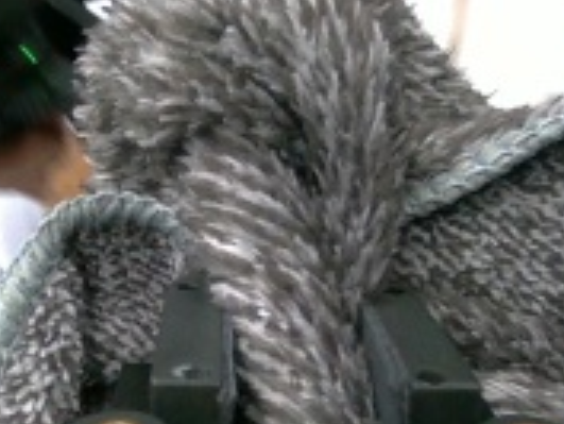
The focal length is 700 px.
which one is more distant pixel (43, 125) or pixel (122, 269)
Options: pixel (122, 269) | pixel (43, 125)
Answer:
pixel (43, 125)
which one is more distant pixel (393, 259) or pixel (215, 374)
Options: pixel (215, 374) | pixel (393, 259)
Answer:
pixel (393, 259)
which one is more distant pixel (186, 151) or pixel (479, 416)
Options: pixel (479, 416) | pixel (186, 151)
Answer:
pixel (186, 151)
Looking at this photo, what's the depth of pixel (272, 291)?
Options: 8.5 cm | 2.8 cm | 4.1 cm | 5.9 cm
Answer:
8.5 cm
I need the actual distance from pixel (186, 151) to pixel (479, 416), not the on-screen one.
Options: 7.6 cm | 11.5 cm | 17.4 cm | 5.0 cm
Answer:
5.0 cm
